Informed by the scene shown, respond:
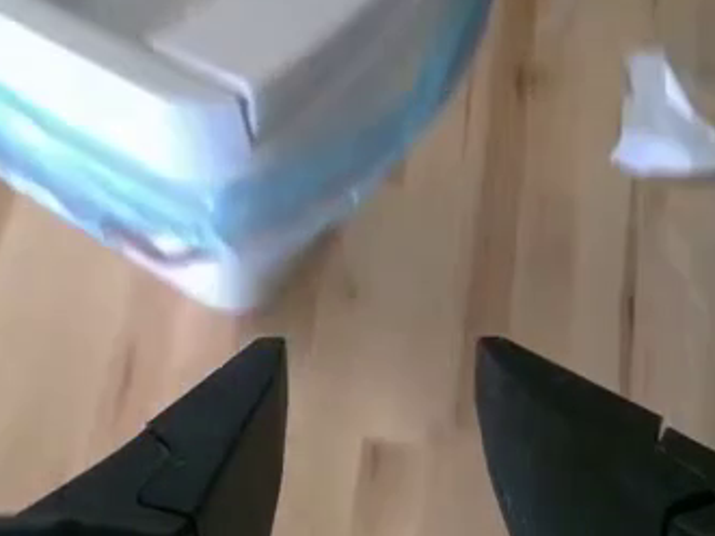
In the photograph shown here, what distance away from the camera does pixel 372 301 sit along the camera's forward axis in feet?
1.56

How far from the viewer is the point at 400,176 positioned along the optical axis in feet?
1.66

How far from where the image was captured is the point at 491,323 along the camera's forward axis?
1.587 ft

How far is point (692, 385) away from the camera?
49.1 cm

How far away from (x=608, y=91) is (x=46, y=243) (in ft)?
1.41

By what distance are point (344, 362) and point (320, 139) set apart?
0.28m

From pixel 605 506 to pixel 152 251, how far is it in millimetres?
197

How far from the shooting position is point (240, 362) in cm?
9.4

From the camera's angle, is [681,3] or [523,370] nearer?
[523,370]

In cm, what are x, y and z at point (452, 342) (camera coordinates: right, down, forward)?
(6.2, 5.0, 47.6)

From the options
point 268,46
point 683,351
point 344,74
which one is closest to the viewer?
point 268,46

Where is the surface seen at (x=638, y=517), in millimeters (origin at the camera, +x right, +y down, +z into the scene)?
(24, 22, 63)

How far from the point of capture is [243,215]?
0.21 metres

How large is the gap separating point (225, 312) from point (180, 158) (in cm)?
29.0

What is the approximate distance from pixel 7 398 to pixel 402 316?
10.18 inches

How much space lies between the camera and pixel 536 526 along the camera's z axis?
86 millimetres

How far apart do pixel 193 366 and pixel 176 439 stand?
1.282 ft

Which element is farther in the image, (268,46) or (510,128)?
(510,128)

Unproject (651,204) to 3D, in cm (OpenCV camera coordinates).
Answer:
(21.5, -4.7, 52.7)

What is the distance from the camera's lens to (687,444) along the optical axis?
0.07 meters

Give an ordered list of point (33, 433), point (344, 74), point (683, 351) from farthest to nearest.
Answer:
1. point (683, 351)
2. point (33, 433)
3. point (344, 74)

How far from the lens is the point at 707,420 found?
48.5cm

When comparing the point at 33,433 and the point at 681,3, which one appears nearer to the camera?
the point at 33,433
